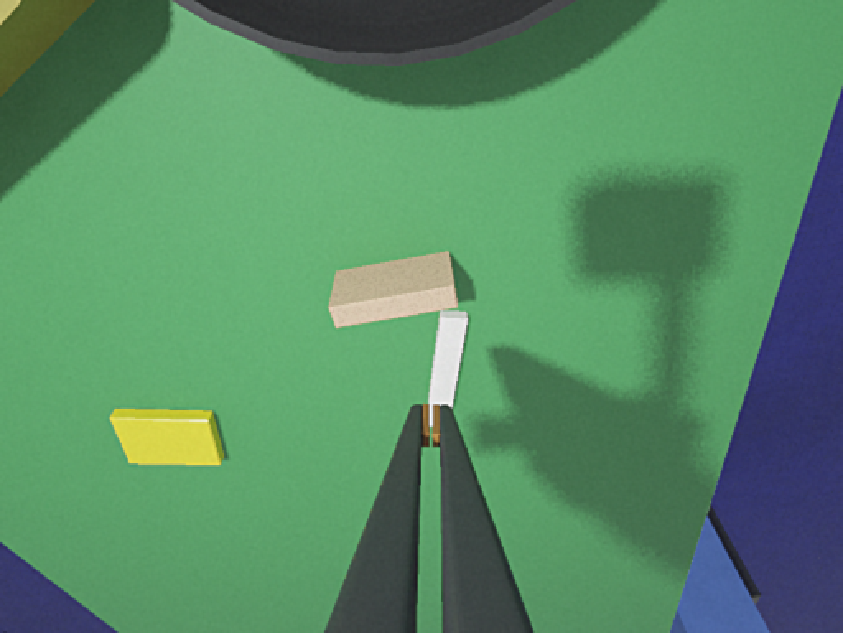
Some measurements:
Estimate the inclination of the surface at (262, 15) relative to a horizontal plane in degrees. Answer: 68
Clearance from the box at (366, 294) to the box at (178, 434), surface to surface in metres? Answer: 0.117
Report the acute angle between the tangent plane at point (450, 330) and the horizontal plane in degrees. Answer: 0
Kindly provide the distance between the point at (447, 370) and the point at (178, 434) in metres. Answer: 0.161
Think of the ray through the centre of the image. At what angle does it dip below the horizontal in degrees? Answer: 53
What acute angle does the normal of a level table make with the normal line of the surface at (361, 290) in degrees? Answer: 90
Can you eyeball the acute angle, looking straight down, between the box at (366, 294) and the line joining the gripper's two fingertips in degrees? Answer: 10
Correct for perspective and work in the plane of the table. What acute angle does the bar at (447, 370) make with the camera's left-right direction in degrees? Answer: 85
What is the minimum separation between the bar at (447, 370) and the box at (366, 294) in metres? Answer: 0.022
